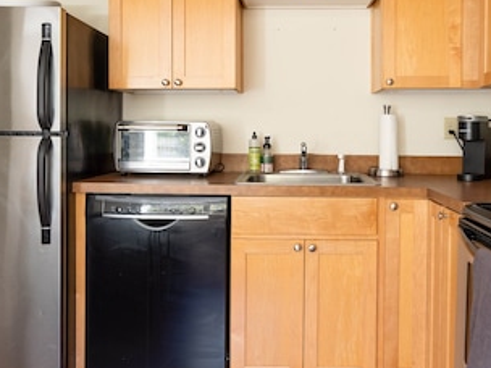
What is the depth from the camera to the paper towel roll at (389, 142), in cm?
248.0
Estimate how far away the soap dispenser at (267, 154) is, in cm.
256.4
